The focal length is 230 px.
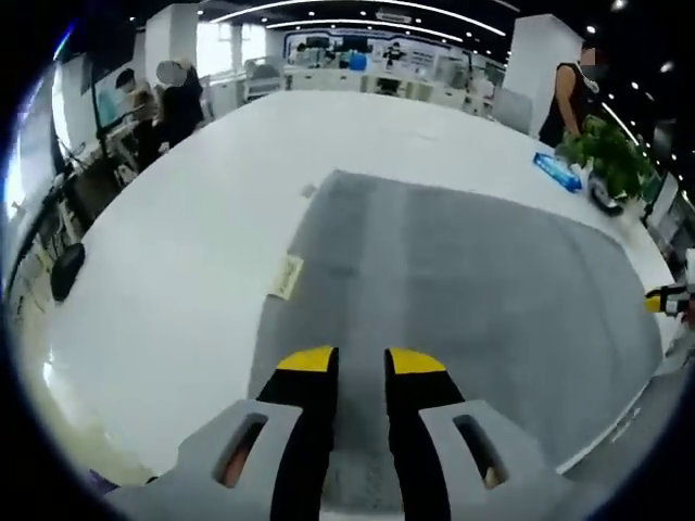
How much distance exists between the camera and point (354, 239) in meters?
0.21

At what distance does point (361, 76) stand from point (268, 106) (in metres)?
2.00

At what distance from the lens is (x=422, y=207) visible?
0.26 m

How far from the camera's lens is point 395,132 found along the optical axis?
1.491ft

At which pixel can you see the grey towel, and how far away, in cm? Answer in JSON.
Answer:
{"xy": [466, 282], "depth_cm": 18.5}

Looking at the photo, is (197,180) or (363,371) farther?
(197,180)

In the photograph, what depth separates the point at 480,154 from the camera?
0.43 meters

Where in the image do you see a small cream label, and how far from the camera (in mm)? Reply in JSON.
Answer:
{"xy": [287, 277], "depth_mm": 178}

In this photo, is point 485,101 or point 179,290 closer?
point 179,290

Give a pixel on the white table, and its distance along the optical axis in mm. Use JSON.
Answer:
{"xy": [175, 250], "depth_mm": 186}

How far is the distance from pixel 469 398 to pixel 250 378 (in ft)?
0.47

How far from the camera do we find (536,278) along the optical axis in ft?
0.64

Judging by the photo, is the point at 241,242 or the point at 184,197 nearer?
the point at 241,242

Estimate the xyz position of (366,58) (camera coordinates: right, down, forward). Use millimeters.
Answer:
(125, -2490, 2184)

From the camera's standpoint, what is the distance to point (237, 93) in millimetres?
1979

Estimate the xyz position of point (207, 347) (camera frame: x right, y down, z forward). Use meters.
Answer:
(-0.106, 0.068, 0.129)

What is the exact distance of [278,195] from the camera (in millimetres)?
255

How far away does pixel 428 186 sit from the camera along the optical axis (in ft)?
0.97

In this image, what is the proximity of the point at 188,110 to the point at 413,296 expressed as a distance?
197.2 centimetres
